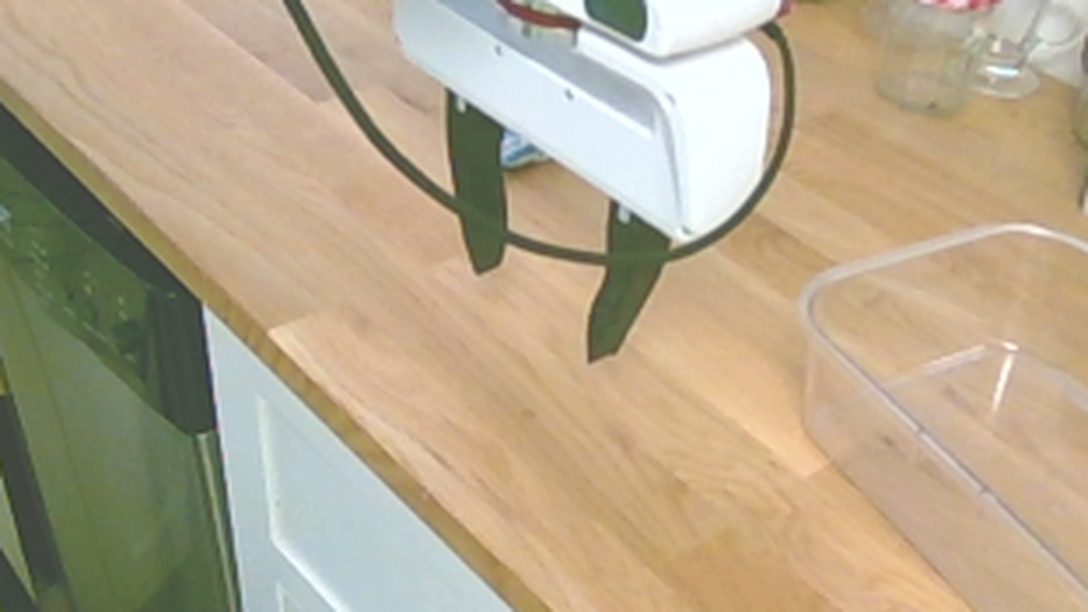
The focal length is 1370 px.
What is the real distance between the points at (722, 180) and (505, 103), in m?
0.118
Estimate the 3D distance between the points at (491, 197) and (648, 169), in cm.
13.5
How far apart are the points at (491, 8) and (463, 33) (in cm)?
2.2
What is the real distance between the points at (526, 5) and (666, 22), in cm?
7.9
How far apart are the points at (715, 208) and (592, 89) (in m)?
0.070
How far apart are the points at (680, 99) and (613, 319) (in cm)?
13.6
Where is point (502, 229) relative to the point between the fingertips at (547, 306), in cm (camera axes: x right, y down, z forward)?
-2.3, -3.8, 1.0
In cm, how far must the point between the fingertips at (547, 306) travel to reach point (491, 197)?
5.8
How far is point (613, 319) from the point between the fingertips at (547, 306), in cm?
6.0
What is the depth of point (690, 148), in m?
0.511
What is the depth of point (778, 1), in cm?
51.9
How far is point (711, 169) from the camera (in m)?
0.519
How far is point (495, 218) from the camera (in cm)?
65.9
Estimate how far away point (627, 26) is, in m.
0.495
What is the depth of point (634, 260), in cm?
58.6
